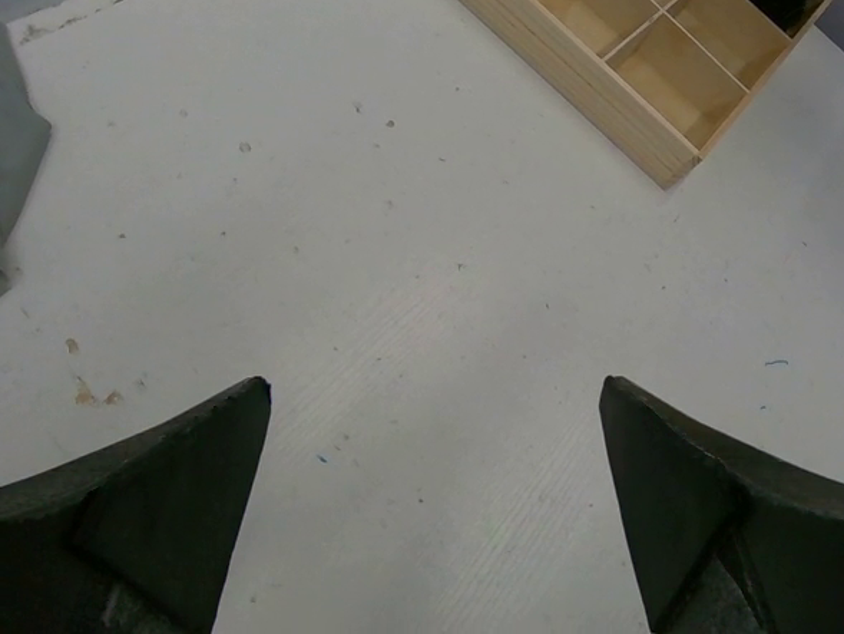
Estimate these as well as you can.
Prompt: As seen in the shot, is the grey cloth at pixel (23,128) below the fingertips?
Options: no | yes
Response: no

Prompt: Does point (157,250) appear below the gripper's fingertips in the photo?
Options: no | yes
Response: no

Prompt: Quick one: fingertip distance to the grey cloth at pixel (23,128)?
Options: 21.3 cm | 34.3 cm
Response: 34.3 cm

